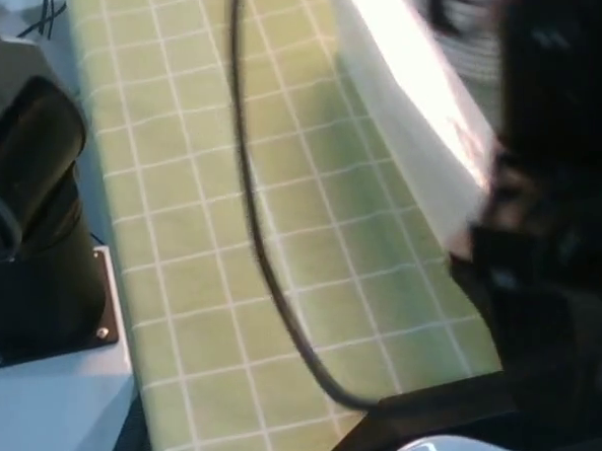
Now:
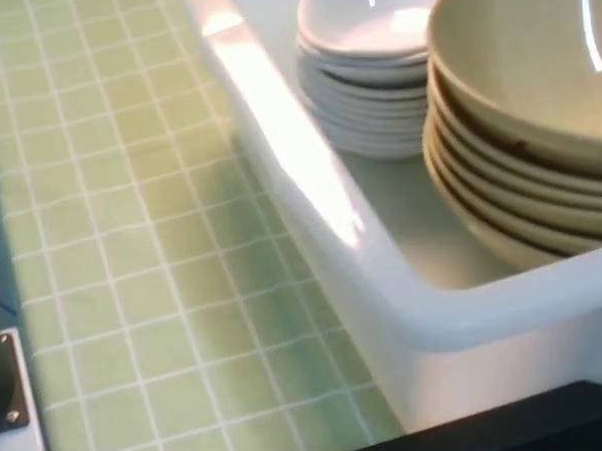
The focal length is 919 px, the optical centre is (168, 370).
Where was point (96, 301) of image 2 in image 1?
[189, 221]
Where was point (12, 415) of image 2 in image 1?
[102, 331]
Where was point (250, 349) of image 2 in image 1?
[344, 276]
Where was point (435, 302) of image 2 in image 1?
hidden
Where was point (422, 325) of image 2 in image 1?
hidden
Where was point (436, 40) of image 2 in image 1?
out of view
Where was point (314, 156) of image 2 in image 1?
[430, 73]
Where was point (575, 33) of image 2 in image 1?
out of view
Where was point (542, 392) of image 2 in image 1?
out of view
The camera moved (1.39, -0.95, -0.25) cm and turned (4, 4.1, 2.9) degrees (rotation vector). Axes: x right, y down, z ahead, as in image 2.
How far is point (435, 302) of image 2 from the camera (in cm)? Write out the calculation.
Same point in image 1: hidden, so can't triangulate
Depth by eye ≈ 40.2 cm
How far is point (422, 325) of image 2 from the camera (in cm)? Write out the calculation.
Same point in image 1: hidden, so can't triangulate
Depth by eye ≈ 39.8 cm
